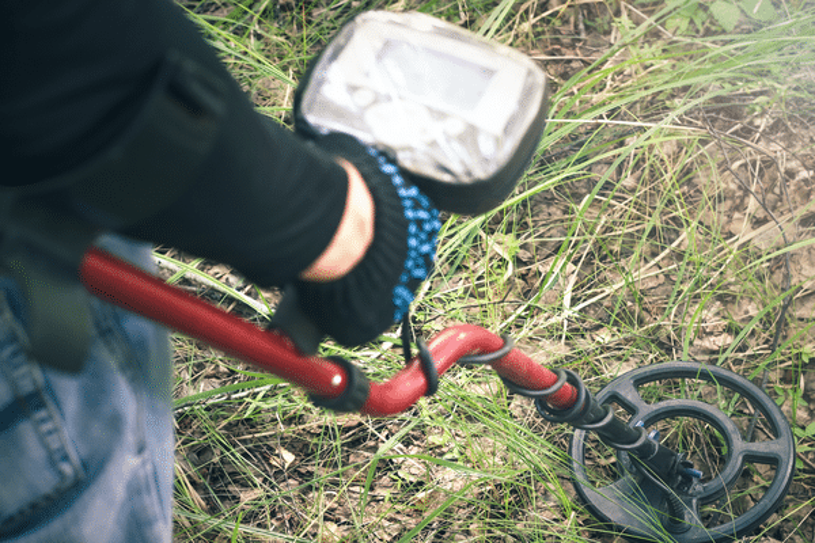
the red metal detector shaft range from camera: 72.1 cm
